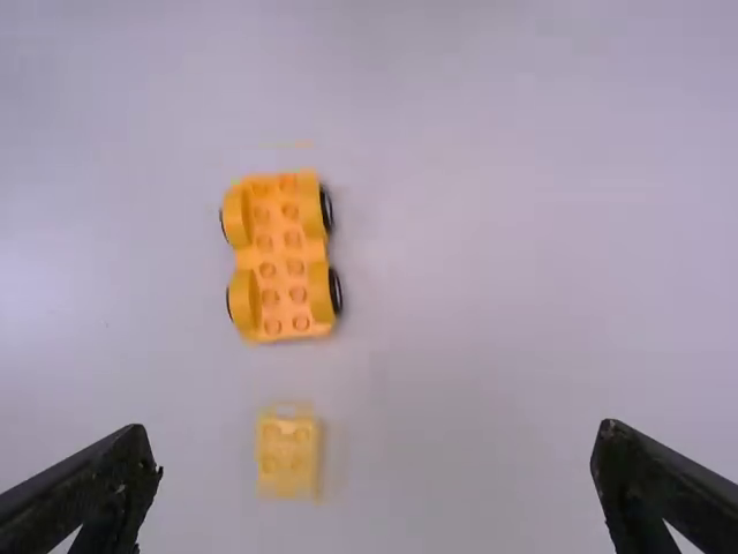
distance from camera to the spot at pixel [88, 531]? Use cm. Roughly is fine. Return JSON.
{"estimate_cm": 8}
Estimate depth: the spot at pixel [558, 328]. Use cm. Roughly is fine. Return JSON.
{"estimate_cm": 26}
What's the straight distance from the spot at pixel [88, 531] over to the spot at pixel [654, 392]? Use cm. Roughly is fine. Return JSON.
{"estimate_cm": 27}
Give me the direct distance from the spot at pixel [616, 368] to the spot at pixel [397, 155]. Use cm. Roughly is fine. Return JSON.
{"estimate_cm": 18}
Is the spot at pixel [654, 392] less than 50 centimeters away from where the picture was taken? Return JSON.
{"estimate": true}
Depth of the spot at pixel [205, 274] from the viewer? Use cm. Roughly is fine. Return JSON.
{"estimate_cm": 28}
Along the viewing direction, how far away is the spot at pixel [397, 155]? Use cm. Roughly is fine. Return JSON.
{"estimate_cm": 28}
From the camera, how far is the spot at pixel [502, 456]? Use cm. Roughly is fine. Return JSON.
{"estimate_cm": 26}
